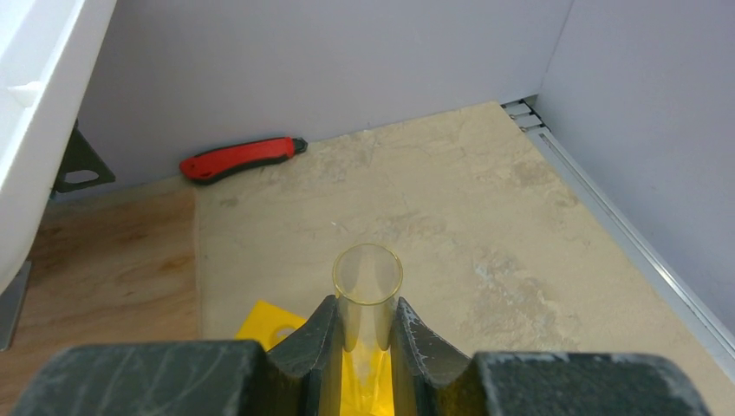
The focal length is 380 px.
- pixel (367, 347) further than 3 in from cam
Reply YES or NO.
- YES
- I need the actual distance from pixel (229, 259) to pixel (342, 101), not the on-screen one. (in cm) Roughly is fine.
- approx. 24 cm
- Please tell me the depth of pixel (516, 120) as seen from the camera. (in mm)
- approx. 561 mm
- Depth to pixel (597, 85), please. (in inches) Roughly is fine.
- approx. 18 in
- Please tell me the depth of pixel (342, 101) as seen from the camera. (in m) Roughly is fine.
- approx. 0.49 m
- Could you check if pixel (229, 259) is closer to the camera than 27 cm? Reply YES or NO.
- NO
